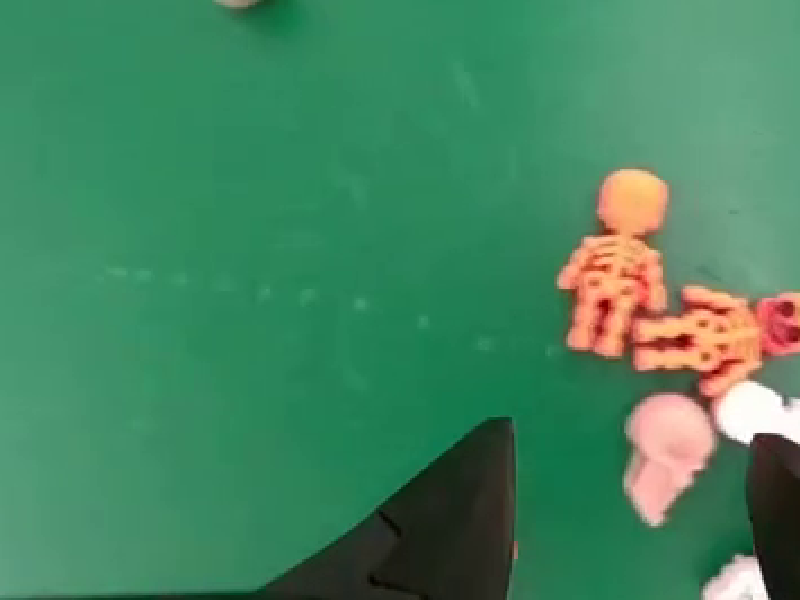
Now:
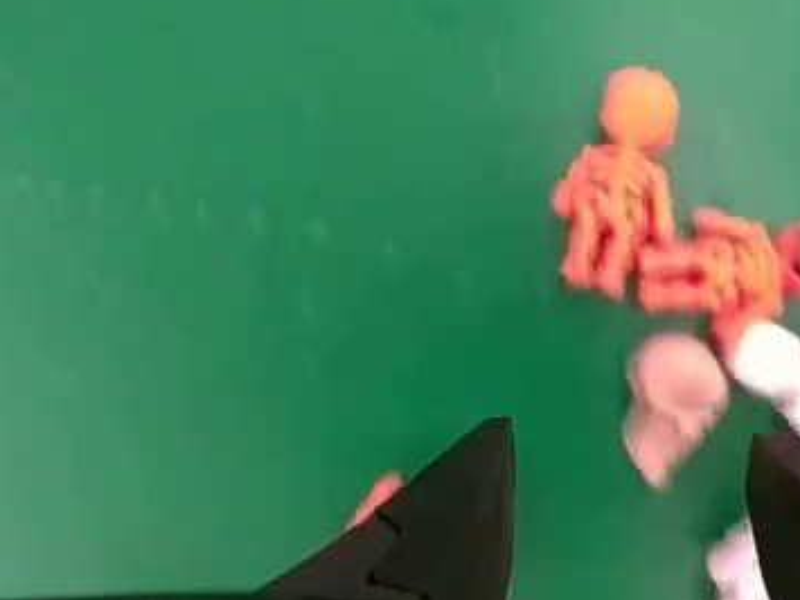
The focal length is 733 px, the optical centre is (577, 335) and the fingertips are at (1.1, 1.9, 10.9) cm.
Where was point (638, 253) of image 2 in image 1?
[635, 325]
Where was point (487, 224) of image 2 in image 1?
[502, 302]
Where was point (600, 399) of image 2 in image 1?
[602, 453]
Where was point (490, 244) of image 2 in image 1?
[504, 320]
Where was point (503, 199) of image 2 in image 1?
[515, 281]
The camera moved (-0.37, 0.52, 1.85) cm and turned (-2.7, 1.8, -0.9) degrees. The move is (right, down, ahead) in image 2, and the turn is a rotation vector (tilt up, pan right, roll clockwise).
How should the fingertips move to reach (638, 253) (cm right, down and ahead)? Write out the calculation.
In image 1: (635, 325)
Lens distortion: small
Corrected for the turn = (635, 325) rotated by (2.7, -1.8, 0.9) degrees = (612, 291)
Parallax in y = 291 - 253 = 38 px
Pixels from centre = 291 - 335 = -44 px
Depth = (focal length * move down - pixels from centre * move ahead) / parallax = (733 * 0.52 - (-44) * 1.85) / 38 = (381.16 - (-81.4)) / 38 = 462.56 / 38 = 12.2 cm
Right of the camera = (x - centre x) * depth / focal length = (638 - 577) * 12.2 / 733 = 1.0 cm
Down from the camera = (y - centre y) * depth / focal length = (253 - 335) * 12.2 / 733 = -1.4 cm
Offset = (right, down, depth) - fingertips = (1.0, -1.4, 12.2) - (1.1, 1.9, 10.9) = (-0.1, -3.3, 1.3) cm
Between the fingers? no
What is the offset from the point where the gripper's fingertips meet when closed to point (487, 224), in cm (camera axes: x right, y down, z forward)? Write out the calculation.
In image 1: (502, 302)
Lens distortion: small
Corrected for the turn = (502, 302) rotated by (2.7, -1.8, 0.9) degrees = (479, 266)
Parallax in y = 266 - 224 = 42 px
Pixels from centre = 266 - 335 = -69 px
Depth = (focal length * move down - pixels from centre * move ahead) / parallax = (733 * 0.52 - (-69) * 1.85) / 42 = (381.16 - (-127.65)) / 42 = 508.81 / 42 = 12.1 cm
Right of the camera = (x - centre x) * depth / focal length = (487 - 577) * 12.1 / 733 = -1.5 cm
Down from the camera = (y - centre y) * depth / focal length = (224 - 335) * 12.1 / 733 = -1.8 cm
Offset = (right, down, depth) - fingertips = (-1.5, -1.8, 12.1) - (1.1, 1.9, 10.9) = (-2.6, -3.7, 1.2) cm
Between the fingers? no
